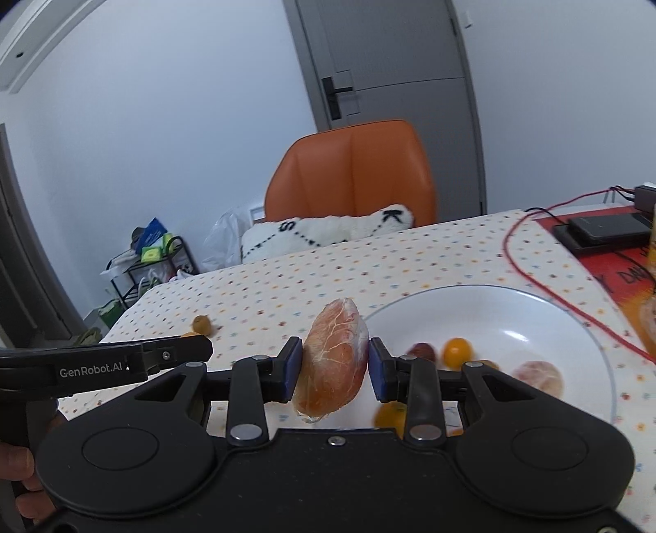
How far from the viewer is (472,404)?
7.0 cm

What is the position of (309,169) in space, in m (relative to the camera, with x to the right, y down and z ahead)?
(-0.071, -0.275, 0.794)

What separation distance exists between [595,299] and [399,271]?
0.784 ft

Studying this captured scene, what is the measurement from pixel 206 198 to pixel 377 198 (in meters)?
1.301

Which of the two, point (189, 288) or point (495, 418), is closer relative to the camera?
point (495, 418)

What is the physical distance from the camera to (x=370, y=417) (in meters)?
0.197

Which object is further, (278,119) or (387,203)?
(278,119)

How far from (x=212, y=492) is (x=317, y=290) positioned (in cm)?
34.6

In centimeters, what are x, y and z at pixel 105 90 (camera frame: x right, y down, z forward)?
(-146.6, -114.7, 126.8)

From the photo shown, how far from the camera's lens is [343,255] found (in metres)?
0.448

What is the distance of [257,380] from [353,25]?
1699mm

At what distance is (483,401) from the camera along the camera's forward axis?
0.065 m

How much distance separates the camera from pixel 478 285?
0.248m

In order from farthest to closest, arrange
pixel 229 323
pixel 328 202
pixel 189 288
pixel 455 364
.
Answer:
pixel 328 202 > pixel 189 288 > pixel 229 323 > pixel 455 364

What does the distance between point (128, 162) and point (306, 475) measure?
210.5 centimetres

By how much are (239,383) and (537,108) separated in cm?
126.4

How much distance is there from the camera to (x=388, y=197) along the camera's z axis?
0.707m

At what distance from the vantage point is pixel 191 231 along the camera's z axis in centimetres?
176.8

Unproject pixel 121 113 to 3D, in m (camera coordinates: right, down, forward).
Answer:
(-1.333, -0.979, 1.361)

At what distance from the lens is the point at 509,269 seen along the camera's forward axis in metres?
0.317

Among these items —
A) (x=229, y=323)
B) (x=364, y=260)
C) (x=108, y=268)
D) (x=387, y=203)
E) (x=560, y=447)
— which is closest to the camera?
(x=560, y=447)

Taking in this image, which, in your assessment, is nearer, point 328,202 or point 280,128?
point 328,202

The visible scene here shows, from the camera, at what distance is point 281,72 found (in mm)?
1329
